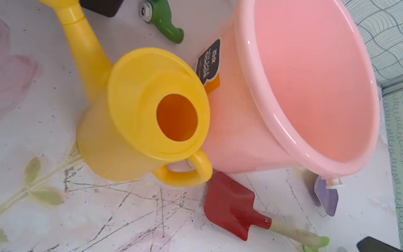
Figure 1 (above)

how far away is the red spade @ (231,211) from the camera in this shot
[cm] 38.2
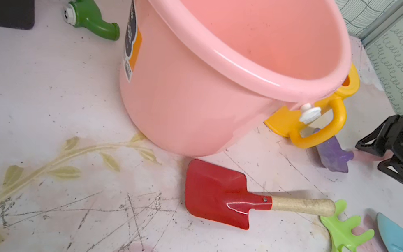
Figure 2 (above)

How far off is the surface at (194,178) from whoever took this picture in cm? 32.0
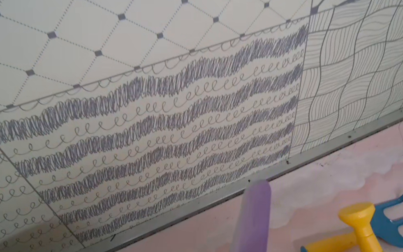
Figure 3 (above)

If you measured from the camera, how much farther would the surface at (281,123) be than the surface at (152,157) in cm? 6.8
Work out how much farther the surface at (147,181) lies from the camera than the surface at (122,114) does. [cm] 8.6
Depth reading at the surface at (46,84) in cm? 30.1
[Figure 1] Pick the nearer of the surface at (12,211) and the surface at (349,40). surface at (12,211)
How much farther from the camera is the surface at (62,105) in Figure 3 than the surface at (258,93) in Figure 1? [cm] 10.7
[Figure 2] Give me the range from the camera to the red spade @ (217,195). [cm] 32.9
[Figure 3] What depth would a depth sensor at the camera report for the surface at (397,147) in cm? 52.3
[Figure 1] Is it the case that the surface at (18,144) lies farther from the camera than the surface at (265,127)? Yes.
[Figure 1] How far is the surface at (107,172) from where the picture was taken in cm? 29.1
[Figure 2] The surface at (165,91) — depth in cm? 23.9
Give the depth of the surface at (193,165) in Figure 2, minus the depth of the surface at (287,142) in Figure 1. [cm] 10.6
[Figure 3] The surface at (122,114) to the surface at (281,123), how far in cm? 27.2
